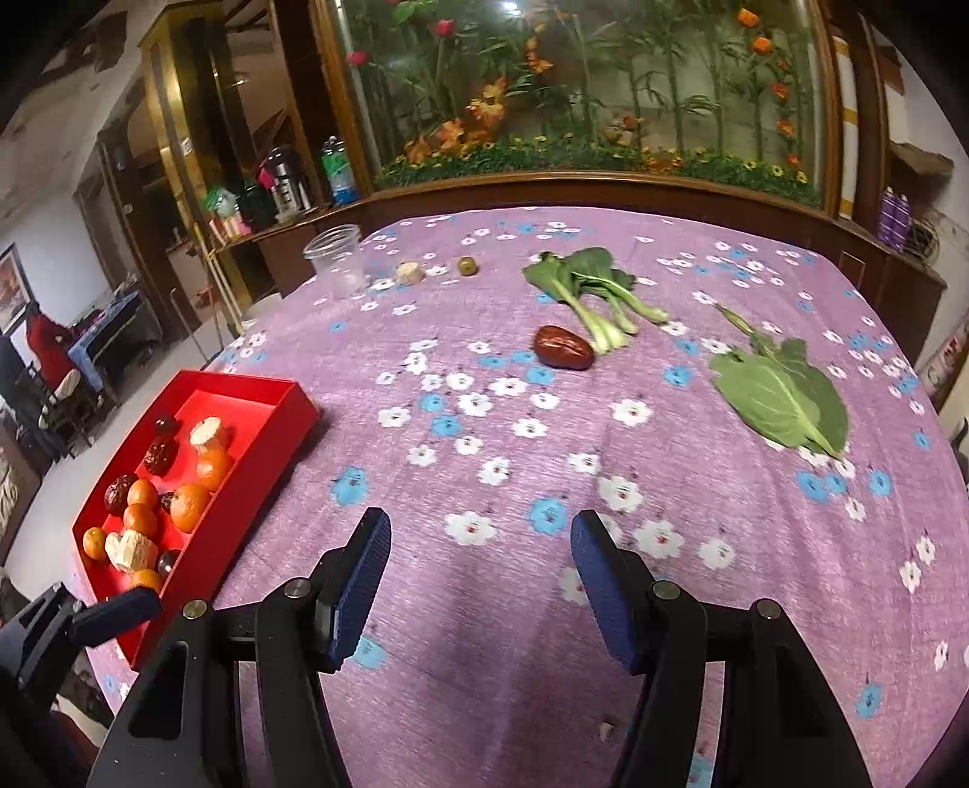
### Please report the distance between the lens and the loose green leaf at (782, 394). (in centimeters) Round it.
20 centimeters.

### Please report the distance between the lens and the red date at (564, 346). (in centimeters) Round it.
26 centimeters.

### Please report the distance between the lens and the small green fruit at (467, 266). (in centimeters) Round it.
42 centimeters.

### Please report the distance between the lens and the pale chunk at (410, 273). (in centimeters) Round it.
43 centimeters.

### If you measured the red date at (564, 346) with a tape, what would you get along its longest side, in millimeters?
48 millimeters.

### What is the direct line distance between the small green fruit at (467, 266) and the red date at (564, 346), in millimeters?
221 millimeters.

